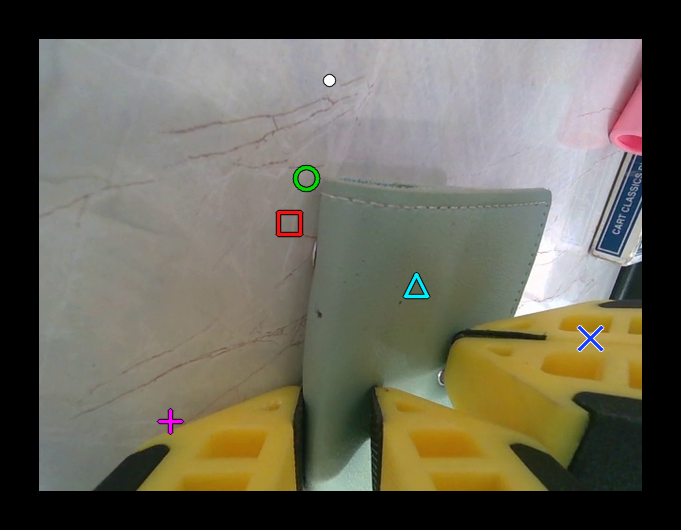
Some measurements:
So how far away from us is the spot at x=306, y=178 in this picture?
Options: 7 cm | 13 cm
7 cm

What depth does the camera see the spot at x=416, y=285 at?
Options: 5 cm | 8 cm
8 cm

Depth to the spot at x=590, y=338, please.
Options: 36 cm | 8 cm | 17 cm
8 cm

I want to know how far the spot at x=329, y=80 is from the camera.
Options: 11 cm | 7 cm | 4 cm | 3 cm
7 cm

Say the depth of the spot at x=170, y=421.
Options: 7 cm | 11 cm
7 cm

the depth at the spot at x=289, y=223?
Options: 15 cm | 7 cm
7 cm

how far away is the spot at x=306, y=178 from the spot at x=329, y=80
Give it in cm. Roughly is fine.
2 cm.

